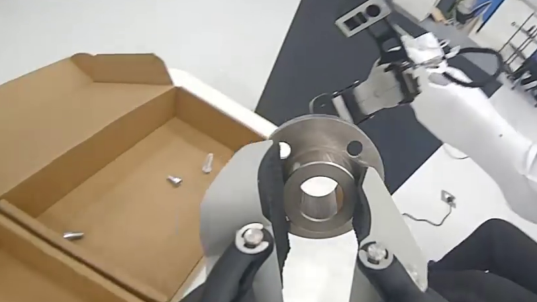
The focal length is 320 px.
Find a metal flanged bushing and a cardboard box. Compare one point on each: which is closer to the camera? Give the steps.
Metal flanged bushing: at (328, 157), depth ≈ 13.0 cm
Cardboard box: at (77, 146), depth ≈ 39.8 cm
Depths: 13.0 < 39.8
Closer: metal flanged bushing
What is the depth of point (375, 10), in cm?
35.8
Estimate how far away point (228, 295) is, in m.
0.078
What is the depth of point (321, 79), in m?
1.205
